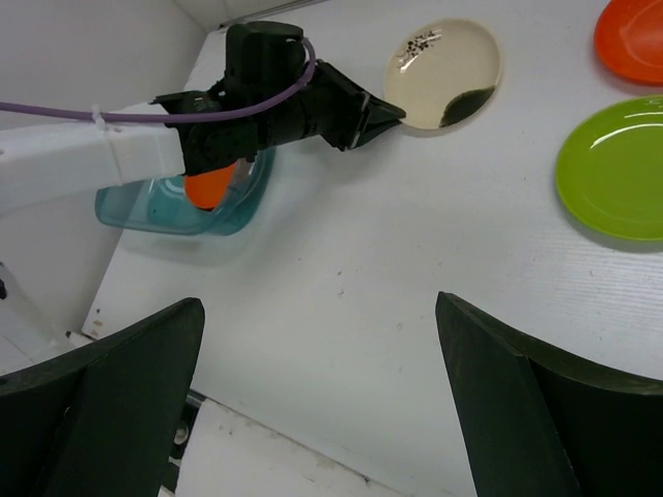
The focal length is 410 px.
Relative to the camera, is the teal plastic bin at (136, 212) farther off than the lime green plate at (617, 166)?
Yes.
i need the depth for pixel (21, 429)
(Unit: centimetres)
Approx. 6.3 cm.
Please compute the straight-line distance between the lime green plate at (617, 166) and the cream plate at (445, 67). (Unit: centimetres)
Approx. 25.5 cm.
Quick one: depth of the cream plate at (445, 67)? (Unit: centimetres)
Approx. 54.4 cm.
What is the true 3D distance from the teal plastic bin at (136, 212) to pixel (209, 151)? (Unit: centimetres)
Approx. 48.2 cm.
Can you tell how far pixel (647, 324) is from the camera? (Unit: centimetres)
Approx. 34.4 cm.
